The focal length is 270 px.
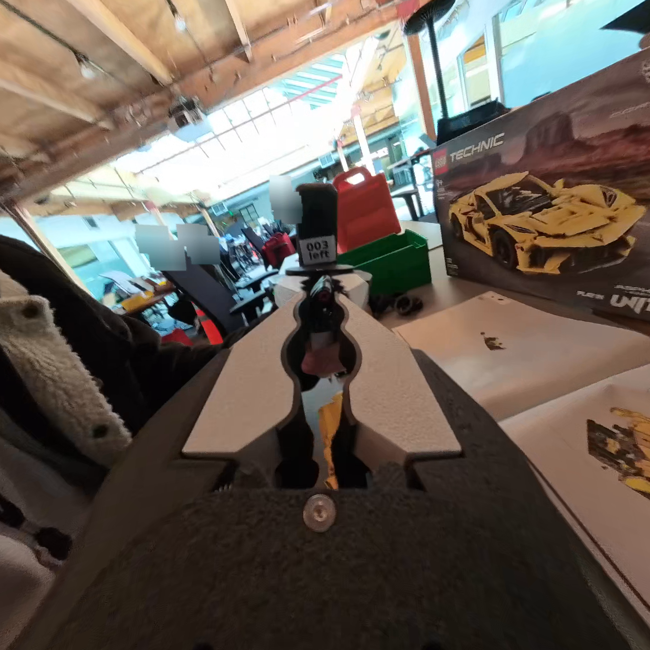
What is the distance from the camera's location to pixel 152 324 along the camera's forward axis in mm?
3763

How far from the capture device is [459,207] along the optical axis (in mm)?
514

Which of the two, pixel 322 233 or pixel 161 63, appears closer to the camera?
pixel 322 233

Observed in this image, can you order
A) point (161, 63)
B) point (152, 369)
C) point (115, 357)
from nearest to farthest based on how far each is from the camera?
point (115, 357) < point (152, 369) < point (161, 63)

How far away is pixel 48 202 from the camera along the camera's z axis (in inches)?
194.51

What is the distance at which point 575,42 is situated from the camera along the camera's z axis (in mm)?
3422

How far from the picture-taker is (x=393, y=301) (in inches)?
23.09

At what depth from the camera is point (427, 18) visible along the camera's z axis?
7.128 ft

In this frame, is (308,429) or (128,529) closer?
(128,529)

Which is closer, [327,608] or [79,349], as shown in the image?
[327,608]

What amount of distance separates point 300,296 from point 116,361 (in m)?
0.368

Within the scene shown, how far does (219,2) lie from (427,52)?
136.62 inches

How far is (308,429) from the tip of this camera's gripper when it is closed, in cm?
26.3

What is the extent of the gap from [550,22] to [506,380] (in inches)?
235.16

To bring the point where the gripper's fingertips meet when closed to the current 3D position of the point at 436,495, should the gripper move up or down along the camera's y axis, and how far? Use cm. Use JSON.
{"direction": "down", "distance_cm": 5.0}

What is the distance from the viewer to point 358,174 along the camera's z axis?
1106 millimetres

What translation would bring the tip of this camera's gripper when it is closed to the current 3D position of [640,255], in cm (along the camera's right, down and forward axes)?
(33.8, -5.9, 13.9)

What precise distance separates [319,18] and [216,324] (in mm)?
5243

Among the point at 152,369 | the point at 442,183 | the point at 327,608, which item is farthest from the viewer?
the point at 442,183

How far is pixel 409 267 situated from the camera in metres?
0.620

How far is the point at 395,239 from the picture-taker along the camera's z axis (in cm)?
78.7

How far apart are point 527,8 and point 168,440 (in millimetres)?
6582

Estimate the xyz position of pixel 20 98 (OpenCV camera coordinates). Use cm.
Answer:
(-371.0, -276.3, 331.9)

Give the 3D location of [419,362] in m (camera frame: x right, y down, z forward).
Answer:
(0.031, 0.012, 0.089)

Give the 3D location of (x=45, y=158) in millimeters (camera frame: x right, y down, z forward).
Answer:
(-4316, -2565, 4212)

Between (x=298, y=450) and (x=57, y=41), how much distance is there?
4947 mm

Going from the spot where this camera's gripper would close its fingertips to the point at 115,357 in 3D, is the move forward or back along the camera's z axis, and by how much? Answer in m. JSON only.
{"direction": "forward", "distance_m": 0.219}
